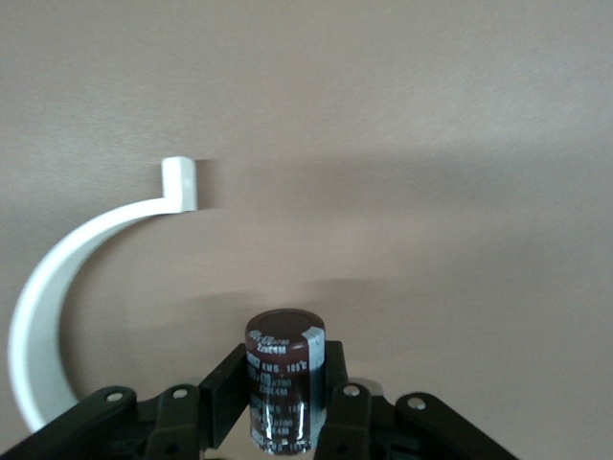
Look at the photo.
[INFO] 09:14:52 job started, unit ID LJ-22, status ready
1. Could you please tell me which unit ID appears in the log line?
Unit ID LJ-22
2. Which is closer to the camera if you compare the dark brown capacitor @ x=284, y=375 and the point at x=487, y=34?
the dark brown capacitor @ x=284, y=375
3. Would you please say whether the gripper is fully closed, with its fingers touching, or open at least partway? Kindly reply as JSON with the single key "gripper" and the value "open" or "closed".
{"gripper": "open"}
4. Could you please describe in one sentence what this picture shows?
The picture shows a dark brown capacitor with printed markings between black gripper fingers, with a curved white object to the left, against a plain greyish-beige surface.
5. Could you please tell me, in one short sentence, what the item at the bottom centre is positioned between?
The brown cylinder is between the two black gripper fingers.
